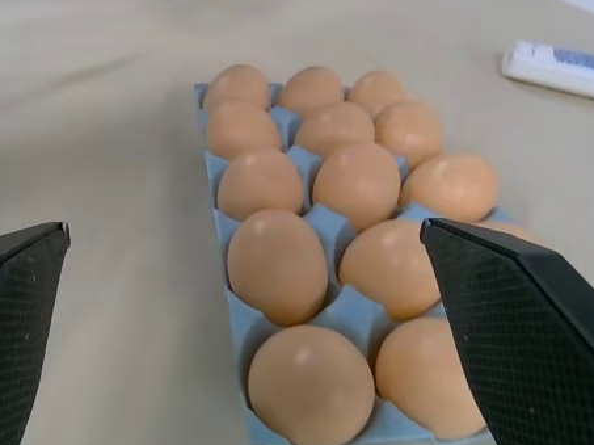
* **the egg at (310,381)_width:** 4.3 cm
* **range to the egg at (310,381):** 17.6 cm
